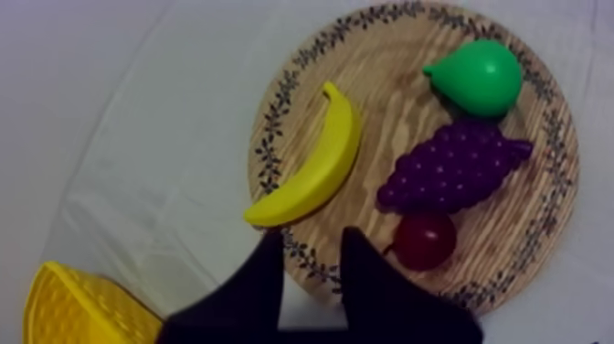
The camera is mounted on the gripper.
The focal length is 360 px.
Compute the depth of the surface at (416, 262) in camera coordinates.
28.0cm.

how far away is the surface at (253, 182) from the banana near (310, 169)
7.5cm.

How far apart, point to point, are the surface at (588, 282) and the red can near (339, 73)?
Not in view.

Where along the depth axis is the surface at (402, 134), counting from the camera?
33.5cm.

